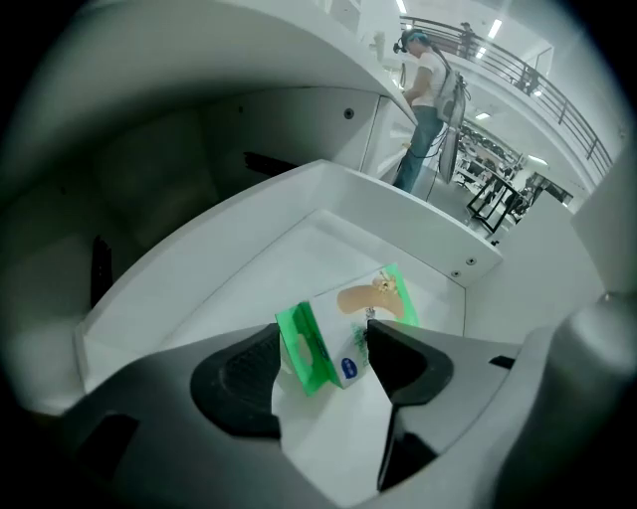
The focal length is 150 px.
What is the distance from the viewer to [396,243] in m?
0.216

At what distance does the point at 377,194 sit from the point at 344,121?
0.373ft

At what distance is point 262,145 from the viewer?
0.264 metres

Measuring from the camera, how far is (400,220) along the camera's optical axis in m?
0.192

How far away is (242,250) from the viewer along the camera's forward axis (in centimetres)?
15.0

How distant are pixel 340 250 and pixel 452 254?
0.520 ft

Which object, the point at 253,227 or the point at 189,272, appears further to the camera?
the point at 253,227

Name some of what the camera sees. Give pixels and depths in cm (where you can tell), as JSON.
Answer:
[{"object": "small box", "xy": [349, 324]}, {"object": "open drawer", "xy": [225, 288], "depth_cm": 14.6}]

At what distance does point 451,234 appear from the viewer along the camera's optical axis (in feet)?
0.514

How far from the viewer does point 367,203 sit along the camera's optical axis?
0.675 feet

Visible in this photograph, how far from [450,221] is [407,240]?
0.213 ft

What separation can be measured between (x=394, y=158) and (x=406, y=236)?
30.1cm

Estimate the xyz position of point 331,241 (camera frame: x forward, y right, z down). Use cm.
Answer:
(21.2, 1.7, -1.6)

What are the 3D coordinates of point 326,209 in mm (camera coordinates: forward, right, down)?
(253, 12, -74)

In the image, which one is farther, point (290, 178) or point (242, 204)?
point (290, 178)

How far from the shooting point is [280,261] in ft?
0.587

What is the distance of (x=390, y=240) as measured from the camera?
8.62 inches

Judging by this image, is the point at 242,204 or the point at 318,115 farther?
the point at 318,115
